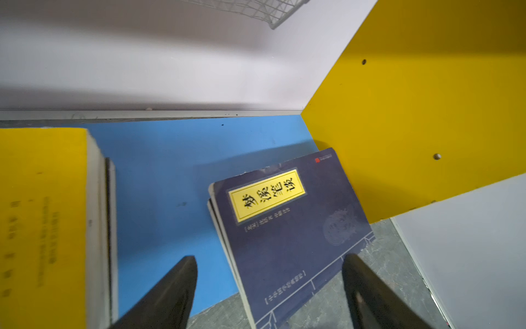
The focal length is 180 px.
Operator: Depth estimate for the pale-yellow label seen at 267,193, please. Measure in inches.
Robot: I'd estimate 8.1 in.
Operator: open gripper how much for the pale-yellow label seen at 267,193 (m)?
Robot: Best guess: 0.030 m.
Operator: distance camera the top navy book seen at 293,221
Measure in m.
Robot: 0.205 m from the camera.
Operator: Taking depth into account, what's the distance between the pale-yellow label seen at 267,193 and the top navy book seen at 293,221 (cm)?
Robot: My estimate is 4.0 cm.
